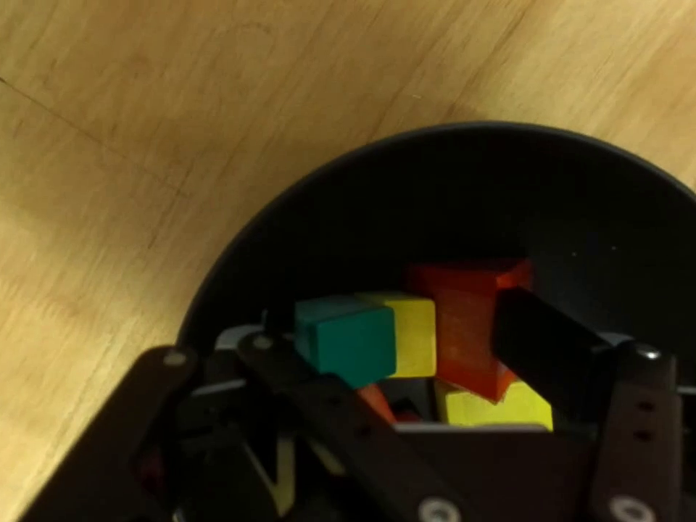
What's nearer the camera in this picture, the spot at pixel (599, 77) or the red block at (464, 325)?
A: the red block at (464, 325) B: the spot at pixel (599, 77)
A
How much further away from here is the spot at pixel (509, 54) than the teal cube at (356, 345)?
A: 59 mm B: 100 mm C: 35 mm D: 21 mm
C
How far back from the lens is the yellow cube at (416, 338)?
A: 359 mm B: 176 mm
B
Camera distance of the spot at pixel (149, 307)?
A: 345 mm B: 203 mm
B
